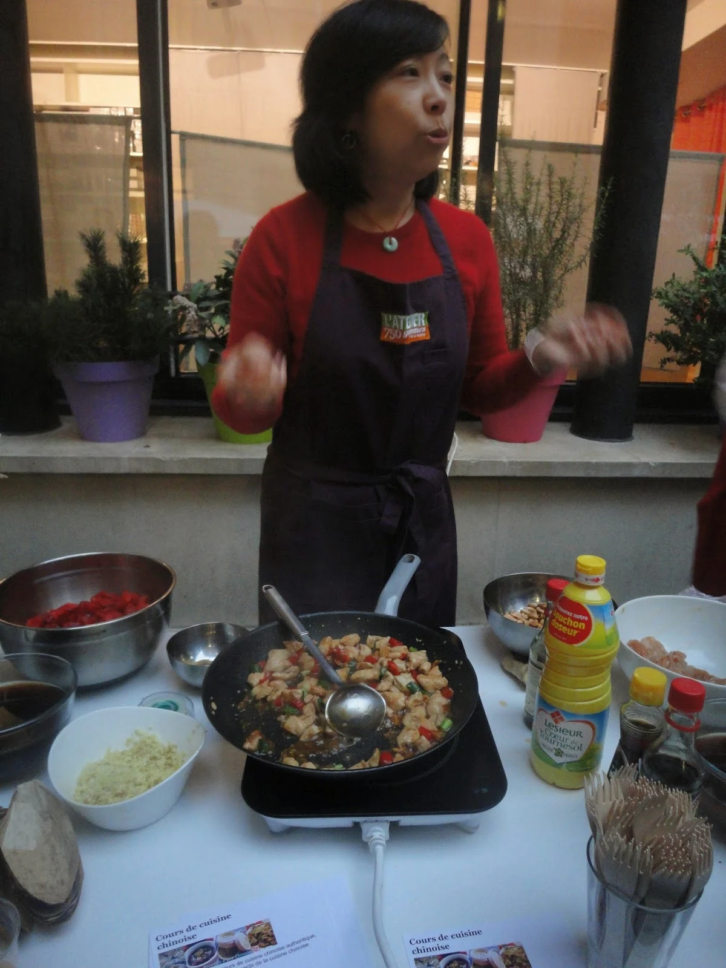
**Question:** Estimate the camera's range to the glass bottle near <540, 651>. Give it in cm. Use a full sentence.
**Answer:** The camera is separated from the glass bottle near <540, 651> by 124cm.

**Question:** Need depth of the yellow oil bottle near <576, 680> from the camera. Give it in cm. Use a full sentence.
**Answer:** In this image, the depth of the yellow oil bottle near <576, 680> is roughly 110cm.

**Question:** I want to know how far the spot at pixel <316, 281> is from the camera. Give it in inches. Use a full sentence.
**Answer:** Along the camera's viewing axis, the spot at pixel <316, 281> is 61in out.

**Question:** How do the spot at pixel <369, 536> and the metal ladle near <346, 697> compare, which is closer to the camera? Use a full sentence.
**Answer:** In the depth comparison of the spot at pixel <369, 536> and the metal ladle near <346, 697>, the closer one is the metal ladle near <346, 697>.

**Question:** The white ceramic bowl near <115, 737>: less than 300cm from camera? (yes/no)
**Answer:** yes

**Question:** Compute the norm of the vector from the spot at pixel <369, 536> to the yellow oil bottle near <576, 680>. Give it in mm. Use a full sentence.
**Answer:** Taking depth into account, the spot at pixel <369, 536> and the yellow oil bottle near <576, 680> are 605mm apart.

